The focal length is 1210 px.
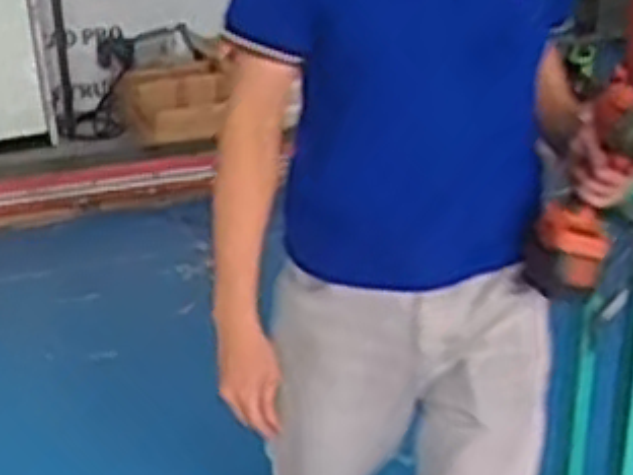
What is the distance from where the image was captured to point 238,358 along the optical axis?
1523mm

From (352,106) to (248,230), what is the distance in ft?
0.687

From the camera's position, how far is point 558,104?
62.57 inches

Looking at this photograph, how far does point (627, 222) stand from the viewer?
1.818 m

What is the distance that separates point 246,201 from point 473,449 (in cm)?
47.9

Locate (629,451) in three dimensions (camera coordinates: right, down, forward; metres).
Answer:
(0.570, 0.390, 2.215)

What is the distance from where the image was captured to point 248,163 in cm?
154.7

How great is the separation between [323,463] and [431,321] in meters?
0.336

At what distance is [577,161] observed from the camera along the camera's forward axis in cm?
159.5

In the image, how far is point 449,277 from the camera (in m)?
1.626

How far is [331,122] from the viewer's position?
154.6 centimetres

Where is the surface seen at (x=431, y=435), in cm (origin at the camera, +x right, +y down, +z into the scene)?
(16.0, 27.7, 169.3)

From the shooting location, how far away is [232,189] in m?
1.570

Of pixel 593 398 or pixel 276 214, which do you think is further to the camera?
pixel 593 398

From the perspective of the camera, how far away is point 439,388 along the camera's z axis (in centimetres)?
169.3

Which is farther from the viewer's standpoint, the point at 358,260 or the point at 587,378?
the point at 587,378

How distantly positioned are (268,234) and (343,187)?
0.379 ft

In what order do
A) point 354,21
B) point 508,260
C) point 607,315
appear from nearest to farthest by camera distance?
point 354,21 → point 508,260 → point 607,315

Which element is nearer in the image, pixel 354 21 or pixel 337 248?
pixel 354 21

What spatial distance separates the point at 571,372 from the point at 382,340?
0.482 meters

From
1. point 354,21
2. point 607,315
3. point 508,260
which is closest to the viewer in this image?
point 354,21

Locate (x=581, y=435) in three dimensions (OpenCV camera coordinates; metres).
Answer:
(0.465, 0.348, 2.137)

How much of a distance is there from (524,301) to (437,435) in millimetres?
223
